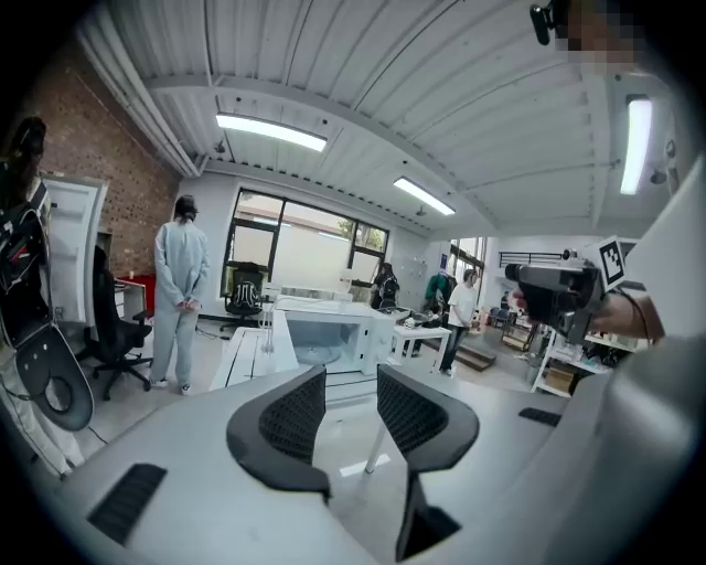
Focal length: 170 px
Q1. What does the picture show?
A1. A fisheye view past gripper jaws shows a bright workshop with people standing around, white tables, office chairs and a brick wall.

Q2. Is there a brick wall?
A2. Yes, on the left

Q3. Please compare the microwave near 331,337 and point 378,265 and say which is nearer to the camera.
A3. The microwave near 331,337.

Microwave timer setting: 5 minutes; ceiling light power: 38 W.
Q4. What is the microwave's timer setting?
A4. The microwave's timer is set to 5 minutes.

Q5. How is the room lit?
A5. Brightly, by ceiling lights and windows

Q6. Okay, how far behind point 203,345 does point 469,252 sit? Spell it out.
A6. Four hundred eight centimetres.

